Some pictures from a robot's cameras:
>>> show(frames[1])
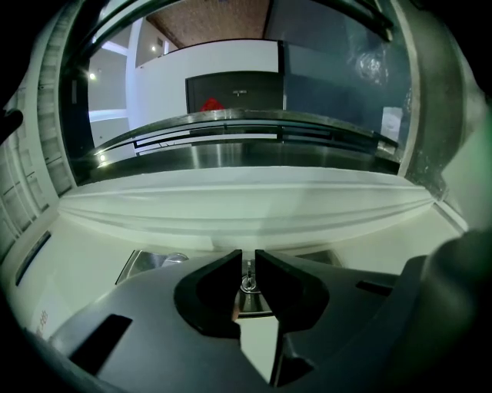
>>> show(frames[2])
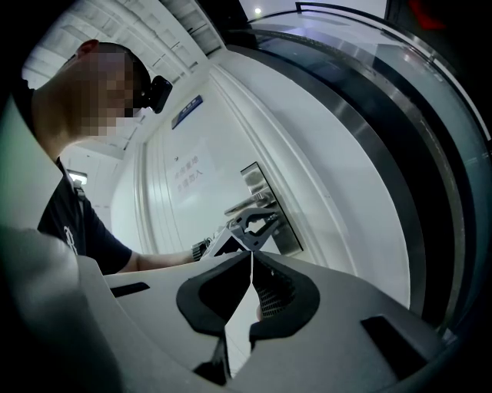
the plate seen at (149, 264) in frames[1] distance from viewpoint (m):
0.124
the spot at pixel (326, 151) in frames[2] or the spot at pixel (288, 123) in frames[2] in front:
spot at pixel (326, 151) in frames[2]
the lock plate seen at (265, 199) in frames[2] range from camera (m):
0.366
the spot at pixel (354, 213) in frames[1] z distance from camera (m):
0.151
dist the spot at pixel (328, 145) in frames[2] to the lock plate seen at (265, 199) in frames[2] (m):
0.263
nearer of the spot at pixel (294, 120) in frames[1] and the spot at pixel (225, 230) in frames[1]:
spot at pixel (225, 230) in frames[1]
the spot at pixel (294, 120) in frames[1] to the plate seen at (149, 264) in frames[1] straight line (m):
0.563
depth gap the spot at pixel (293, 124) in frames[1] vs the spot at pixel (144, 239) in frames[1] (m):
0.239
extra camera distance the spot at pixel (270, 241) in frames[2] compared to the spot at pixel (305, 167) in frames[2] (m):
0.059
